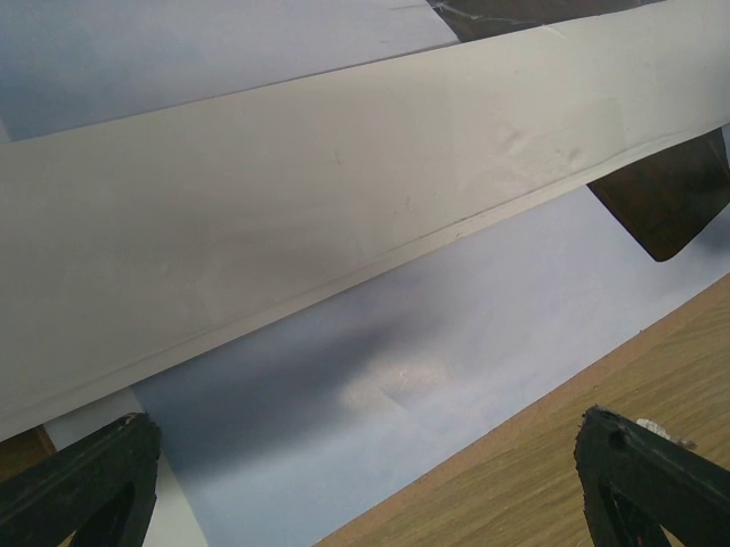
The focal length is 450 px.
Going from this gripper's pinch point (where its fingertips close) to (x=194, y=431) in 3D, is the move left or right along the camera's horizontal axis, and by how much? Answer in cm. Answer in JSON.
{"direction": "left", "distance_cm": 3.9}

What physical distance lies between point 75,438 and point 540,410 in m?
0.139

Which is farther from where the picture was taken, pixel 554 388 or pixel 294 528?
pixel 554 388

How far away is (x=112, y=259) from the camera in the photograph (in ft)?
0.297

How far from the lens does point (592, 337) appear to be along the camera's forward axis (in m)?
0.165

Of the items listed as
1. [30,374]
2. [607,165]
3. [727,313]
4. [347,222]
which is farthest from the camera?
[727,313]

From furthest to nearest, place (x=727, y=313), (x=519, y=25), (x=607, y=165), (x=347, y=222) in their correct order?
(x=727, y=313)
(x=607, y=165)
(x=519, y=25)
(x=347, y=222)

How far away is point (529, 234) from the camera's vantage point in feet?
0.467

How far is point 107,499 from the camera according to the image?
7.7 cm

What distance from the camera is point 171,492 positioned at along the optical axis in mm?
101

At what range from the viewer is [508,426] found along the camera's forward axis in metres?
0.151

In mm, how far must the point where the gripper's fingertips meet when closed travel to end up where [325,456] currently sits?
30

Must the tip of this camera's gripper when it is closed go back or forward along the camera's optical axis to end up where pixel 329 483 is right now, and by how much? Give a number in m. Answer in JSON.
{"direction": "forward", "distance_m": 0.026}

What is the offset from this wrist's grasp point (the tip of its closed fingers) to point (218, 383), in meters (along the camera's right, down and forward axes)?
(-0.034, -0.010, 0.008)

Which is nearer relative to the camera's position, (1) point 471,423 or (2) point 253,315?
(2) point 253,315

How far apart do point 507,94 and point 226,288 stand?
0.328ft

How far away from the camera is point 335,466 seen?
0.121 m

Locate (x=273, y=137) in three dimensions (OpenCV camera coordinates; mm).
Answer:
(-21, -33, 105)

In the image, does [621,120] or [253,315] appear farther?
[621,120]

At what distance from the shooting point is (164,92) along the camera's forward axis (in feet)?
0.311

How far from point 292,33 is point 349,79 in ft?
0.056

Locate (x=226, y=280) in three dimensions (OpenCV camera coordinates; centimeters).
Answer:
(-3.1, 0.1, 10.1)

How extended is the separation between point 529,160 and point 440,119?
3.5 cm

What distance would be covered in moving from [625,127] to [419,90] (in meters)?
0.087

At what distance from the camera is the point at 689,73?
175mm

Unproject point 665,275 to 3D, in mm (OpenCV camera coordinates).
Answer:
(123, -1, 181)

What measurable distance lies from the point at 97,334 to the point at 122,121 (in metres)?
0.044
